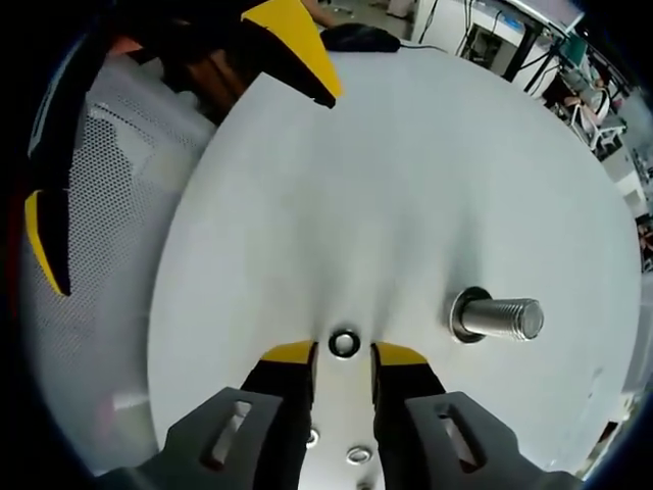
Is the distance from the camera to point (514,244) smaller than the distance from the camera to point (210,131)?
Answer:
Yes.
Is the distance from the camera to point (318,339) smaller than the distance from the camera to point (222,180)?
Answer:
Yes.
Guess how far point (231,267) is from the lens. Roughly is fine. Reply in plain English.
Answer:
Somewhere near 13 cm.
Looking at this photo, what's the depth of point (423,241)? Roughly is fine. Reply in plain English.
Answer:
I'd say 13 cm.
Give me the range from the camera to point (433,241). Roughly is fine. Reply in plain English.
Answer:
Maybe 13 cm.
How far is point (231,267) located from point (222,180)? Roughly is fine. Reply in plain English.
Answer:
Roughly 7 cm in a straight line.
